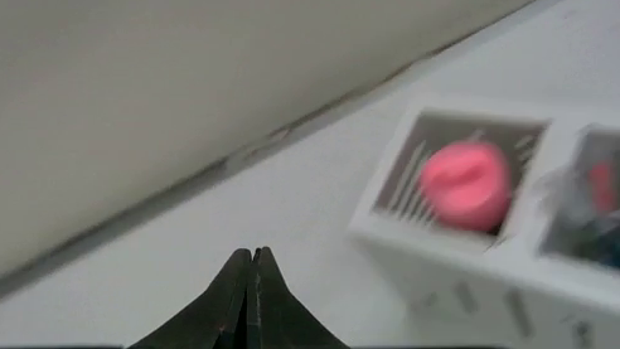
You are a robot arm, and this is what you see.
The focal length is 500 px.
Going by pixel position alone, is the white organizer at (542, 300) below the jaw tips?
Yes
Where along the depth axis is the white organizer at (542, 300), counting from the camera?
23.2 cm
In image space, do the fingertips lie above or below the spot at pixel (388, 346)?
Above
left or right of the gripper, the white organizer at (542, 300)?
Right
